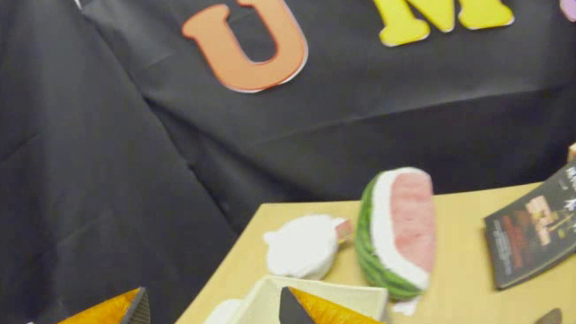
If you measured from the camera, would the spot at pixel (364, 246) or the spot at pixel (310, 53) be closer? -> The spot at pixel (364, 246)
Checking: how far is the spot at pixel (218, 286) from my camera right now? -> Around 61.1 centimeters
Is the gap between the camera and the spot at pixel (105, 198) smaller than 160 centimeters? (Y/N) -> Y
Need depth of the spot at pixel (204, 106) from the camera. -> Around 83.4 centimeters
